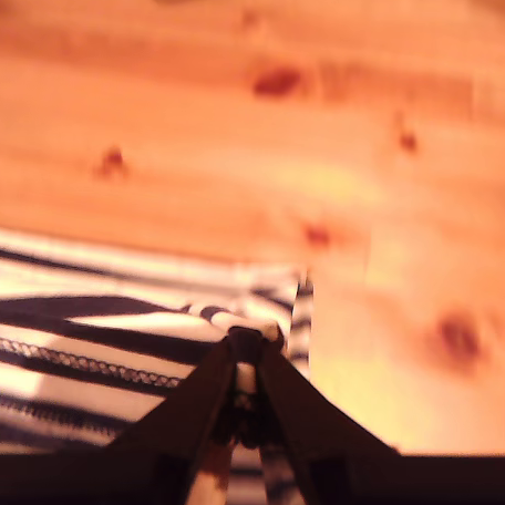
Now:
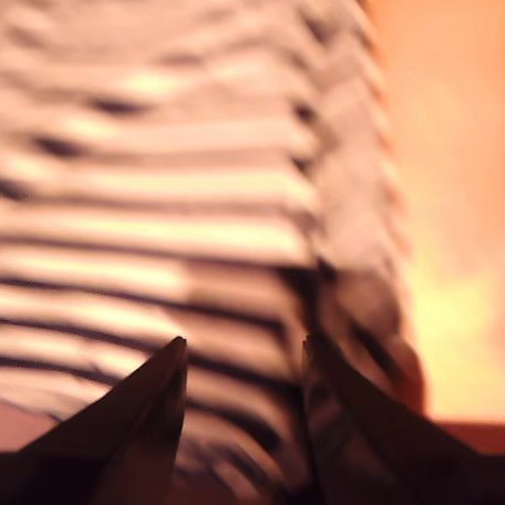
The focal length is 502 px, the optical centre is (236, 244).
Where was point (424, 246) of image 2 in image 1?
out of view
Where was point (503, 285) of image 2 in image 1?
out of view
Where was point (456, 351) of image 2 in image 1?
out of view
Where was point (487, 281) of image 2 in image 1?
out of view
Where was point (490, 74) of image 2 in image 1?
out of view
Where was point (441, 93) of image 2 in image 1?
out of view
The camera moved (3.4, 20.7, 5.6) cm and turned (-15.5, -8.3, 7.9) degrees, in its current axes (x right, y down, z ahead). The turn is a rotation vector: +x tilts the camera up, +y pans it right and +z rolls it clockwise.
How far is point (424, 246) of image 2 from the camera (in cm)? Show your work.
Match in image 1: out of view, so can't triangulate
Estimated depth ≈ 22.1 cm
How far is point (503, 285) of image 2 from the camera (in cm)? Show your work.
Match in image 1: out of view, so can't triangulate
Estimated depth ≈ 21.2 cm
